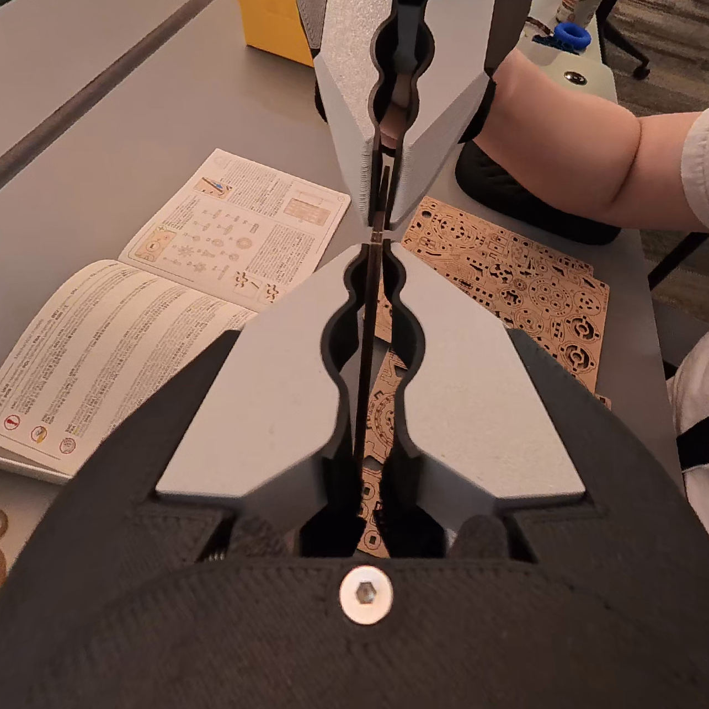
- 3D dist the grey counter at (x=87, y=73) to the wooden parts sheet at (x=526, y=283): 49.5 cm
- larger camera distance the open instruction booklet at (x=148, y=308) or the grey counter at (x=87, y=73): the grey counter
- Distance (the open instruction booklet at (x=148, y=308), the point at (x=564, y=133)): 34.8 cm
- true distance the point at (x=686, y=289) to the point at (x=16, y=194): 175.7 cm
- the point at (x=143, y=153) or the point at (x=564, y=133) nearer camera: the point at (x=564, y=133)
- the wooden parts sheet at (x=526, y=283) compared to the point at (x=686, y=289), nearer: the wooden parts sheet at (x=526, y=283)
